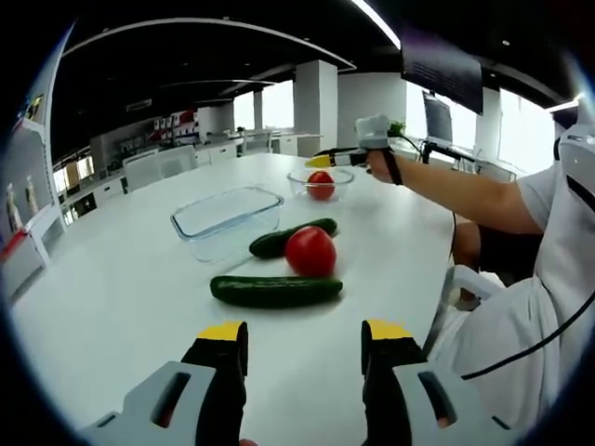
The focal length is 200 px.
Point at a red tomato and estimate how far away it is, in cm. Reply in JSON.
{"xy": [310, 255], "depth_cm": 23.5}
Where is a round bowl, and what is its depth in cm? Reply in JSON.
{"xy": [333, 190], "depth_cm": 45.8}
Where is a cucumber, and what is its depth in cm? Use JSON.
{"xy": [236, 290], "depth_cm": 20.4}
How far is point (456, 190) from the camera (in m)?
0.309
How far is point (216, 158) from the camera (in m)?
2.228
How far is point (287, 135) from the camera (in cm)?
300.6
